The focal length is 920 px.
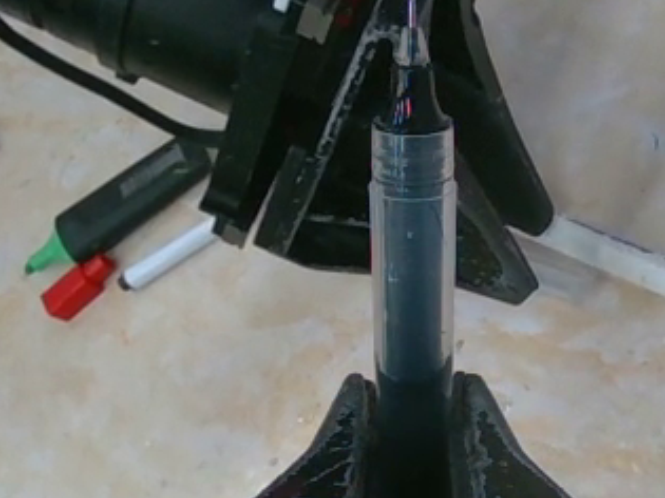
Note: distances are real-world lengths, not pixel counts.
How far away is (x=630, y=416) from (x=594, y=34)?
145 millimetres

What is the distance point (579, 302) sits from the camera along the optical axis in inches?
12.16

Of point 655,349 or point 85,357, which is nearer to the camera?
point 655,349

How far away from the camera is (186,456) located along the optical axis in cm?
36.8

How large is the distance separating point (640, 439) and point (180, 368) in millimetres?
189

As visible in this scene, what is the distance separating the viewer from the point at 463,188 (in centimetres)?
25.4

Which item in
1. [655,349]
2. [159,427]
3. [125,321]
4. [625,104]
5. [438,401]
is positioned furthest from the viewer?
[125,321]

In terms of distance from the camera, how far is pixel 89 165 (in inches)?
17.56

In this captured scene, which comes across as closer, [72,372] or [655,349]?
[655,349]

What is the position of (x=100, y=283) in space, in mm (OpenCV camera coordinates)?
(-100, 16, 414)

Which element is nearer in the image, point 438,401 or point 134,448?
point 438,401

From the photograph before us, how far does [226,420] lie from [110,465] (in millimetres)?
57

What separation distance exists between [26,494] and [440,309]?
340 millimetres

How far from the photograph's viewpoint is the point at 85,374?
0.41m

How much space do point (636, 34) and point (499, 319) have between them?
11.8 cm

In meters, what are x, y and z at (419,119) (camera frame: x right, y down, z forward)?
(0.010, -0.014, 0.099)

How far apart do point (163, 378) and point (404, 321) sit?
29.2 centimetres

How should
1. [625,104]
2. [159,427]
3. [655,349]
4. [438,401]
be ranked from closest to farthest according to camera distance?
[438,401], [655,349], [625,104], [159,427]

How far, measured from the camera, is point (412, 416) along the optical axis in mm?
114

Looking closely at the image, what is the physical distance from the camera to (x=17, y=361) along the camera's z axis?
1.407ft

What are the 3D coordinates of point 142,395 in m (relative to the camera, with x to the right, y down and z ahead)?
(-0.077, 0.061, 0.389)

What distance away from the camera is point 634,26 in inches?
13.07

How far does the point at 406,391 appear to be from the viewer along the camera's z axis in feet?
0.37
